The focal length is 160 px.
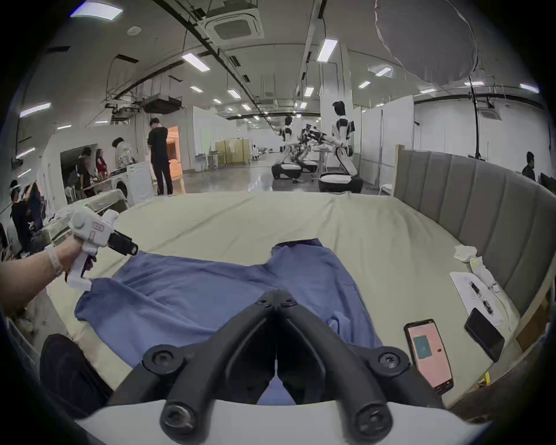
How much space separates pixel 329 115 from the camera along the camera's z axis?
189.50 inches

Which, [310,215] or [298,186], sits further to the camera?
[298,186]

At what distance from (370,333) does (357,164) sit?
448.2 cm

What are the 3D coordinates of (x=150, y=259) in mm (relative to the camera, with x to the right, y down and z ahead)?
(-392, 113, 399)

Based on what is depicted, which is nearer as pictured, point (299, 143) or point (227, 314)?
point (227, 314)

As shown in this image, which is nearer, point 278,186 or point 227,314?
point 227,314

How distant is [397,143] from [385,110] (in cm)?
77.6

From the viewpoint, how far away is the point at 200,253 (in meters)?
0.45

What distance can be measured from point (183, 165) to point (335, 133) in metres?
6.77

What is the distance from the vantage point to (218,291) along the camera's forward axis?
1.045 feet

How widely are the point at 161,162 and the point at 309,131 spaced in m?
2.71

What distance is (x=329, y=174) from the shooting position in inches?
97.60

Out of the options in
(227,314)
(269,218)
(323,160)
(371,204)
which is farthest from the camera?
(323,160)

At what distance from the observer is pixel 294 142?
3.49 metres

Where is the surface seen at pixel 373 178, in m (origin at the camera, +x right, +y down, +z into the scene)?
(2.070, -0.946, 3.083)

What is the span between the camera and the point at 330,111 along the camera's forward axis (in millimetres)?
4746

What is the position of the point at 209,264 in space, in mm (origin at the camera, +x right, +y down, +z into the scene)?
(-179, 109, 395)

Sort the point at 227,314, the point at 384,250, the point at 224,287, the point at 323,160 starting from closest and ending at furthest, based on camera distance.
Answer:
the point at 227,314 → the point at 224,287 → the point at 384,250 → the point at 323,160

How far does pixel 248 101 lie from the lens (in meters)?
6.51

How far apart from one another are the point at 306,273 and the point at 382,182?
3246mm

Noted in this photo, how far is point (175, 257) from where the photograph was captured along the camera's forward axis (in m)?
0.42

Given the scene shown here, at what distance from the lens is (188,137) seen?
5.82 metres

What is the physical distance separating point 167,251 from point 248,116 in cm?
838.6
